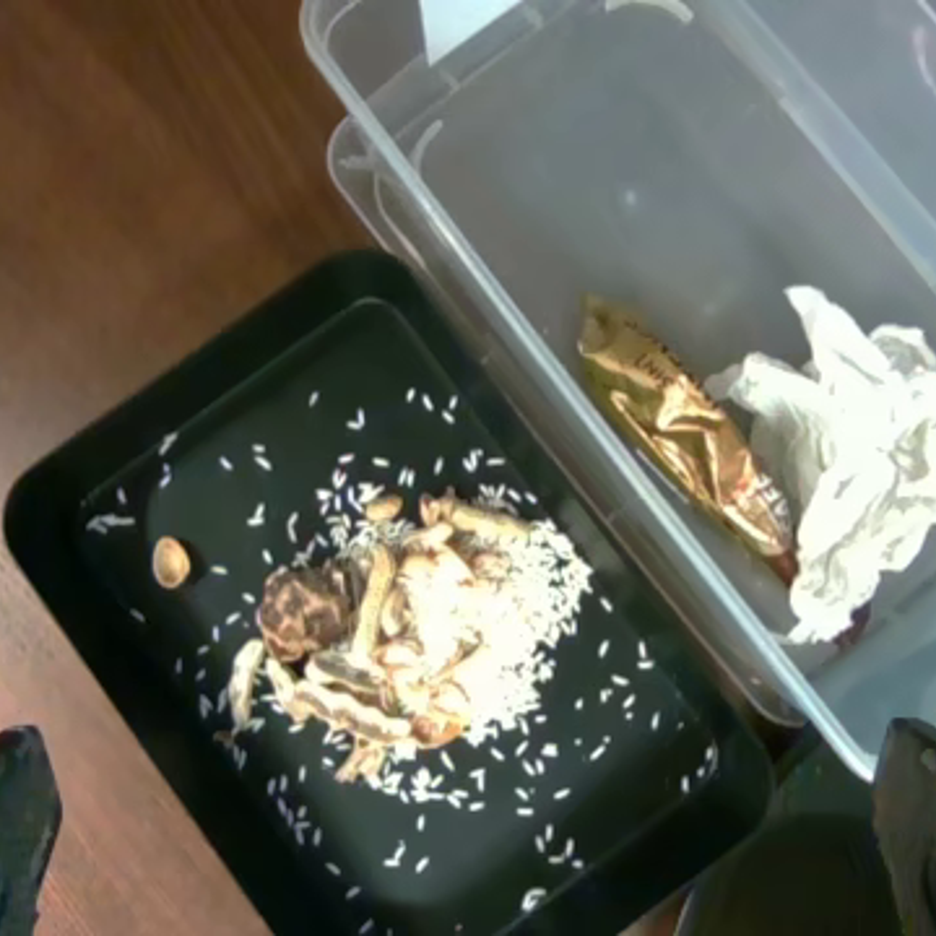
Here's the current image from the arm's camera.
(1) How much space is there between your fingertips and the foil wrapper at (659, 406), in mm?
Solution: 257 mm.
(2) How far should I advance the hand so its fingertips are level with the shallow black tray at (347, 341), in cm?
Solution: 27.9 cm.
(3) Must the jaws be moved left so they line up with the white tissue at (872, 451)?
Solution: No.
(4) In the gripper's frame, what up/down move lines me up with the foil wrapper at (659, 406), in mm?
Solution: Down 52 mm.
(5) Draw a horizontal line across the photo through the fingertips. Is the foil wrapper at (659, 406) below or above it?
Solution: Above.
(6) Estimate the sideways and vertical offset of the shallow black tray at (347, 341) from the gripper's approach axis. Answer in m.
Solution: Left 0.054 m / down 0.038 m.
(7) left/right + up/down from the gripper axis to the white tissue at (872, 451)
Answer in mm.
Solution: Right 148 mm / down 59 mm.
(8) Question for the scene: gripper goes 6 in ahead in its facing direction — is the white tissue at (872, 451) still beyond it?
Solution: Yes.
